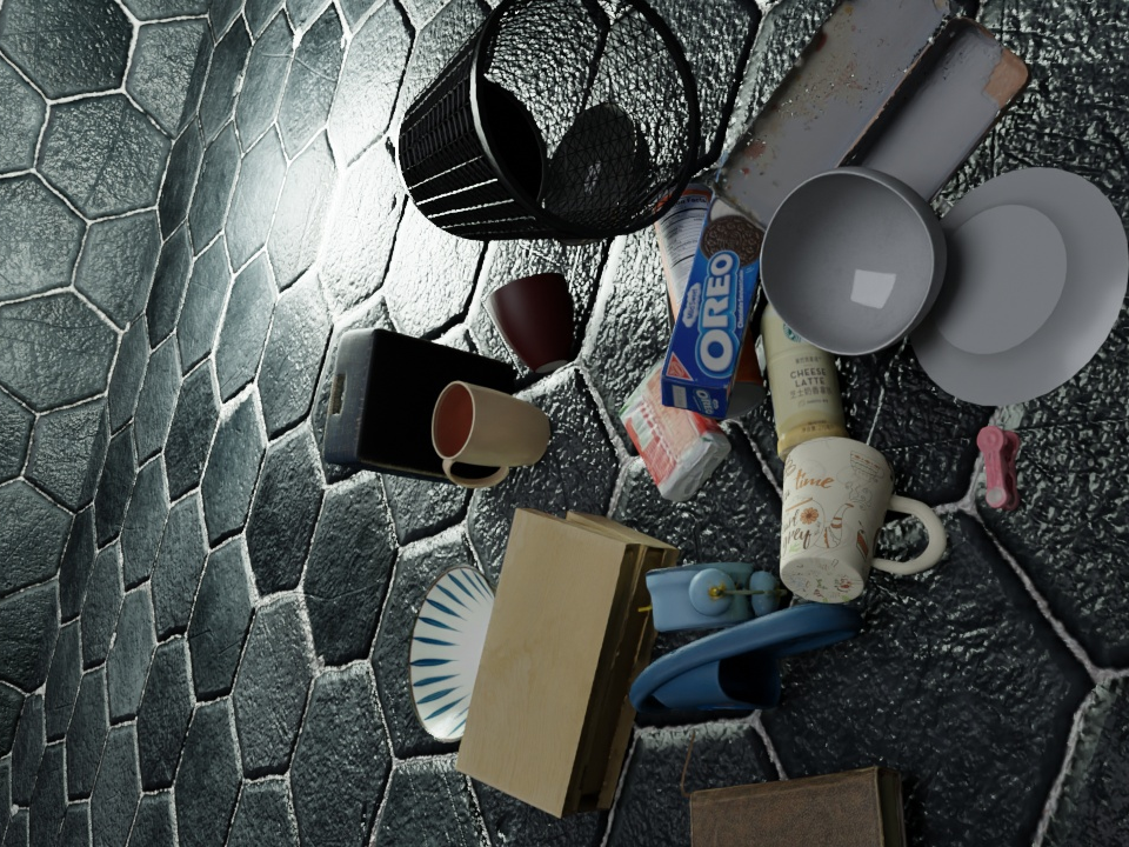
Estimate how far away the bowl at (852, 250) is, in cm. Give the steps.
Opposite edges: (852, 166), (852, 356)
True span across the view ≈ 13.9 cm
Span in the image = 356 − 166 = 190 px
Focal length ≈ 1080 px
Depth = focal length × true span ÷ span in the image = 1080 × 13.9 ÷ 190 = 79.0 cm
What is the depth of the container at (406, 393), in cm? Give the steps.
Opposite edges: (338, 343), (514, 391)
True span across the view ≈ 19.8 cm
Span in the image = √((514 − 338)² + (391 − 343)²) = 182 px
Depth = focal length × true span ÷ span in the image = 1080 × 19.8 ÷ 182 = 117.5 cm
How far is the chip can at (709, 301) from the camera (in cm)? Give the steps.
Opposite edges: (706, 185), (711, 418)
True span across the view ≈ 20.7 cm
Span in the image = √((711 − 706)² + (418 − 185)²) = 233 px
Depth = focal length × true span ÷ span in the image = 1080 × 20.7 ÷ 233 = 95.9 cm
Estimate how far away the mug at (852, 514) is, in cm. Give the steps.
Opposite edges: (780, 532), (946, 533)
True span across the view ≈ 11.8 cm
Span in the image = √((946 − 780)² + (533 − 532)²) = 166 px
Depth = focal length × true span ÷ span in the image = 1080 × 11.8 ÷ 166 = 76.8 cm
